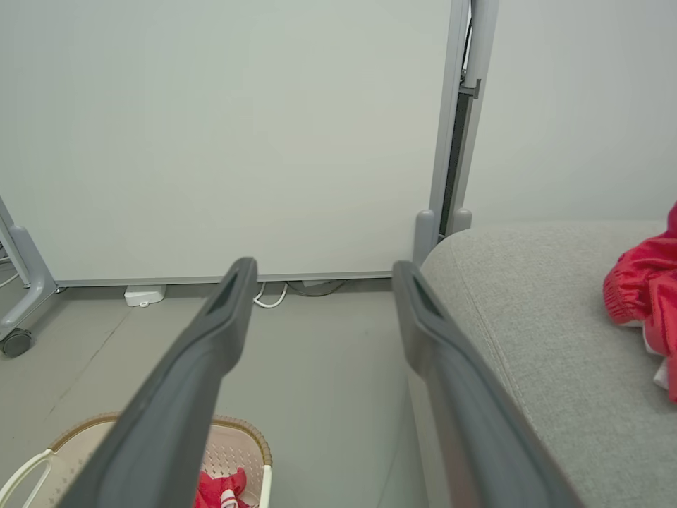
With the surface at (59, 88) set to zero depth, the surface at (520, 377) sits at -0.34 metres.
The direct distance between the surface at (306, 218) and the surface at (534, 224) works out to 0.45 metres.
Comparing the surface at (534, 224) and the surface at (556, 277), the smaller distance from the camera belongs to the surface at (556, 277).
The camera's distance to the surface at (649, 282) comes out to 0.26 metres.
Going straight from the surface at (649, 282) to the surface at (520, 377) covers 0.12 metres.
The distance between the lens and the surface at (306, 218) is 0.77 metres.
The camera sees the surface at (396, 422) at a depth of 0.60 metres.
